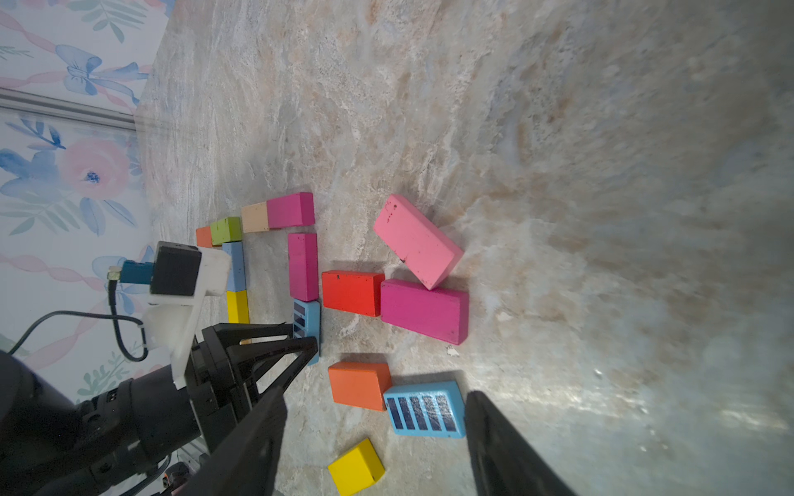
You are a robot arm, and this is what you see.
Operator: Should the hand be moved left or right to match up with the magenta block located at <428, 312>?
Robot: right
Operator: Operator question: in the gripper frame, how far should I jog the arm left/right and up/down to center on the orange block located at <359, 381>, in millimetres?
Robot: 18 left, 106 down
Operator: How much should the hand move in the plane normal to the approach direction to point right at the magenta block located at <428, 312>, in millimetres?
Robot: 31 right, 29 down
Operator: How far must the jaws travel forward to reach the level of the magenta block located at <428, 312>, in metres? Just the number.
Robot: 0.083
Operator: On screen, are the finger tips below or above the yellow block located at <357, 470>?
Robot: above
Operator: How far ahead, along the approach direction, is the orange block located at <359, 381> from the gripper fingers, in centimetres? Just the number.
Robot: 9.7
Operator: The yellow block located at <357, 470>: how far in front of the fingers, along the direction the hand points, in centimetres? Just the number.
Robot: 7.2
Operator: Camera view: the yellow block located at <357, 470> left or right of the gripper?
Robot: left
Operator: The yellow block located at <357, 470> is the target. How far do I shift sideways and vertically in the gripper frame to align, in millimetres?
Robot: 21 left, 181 down
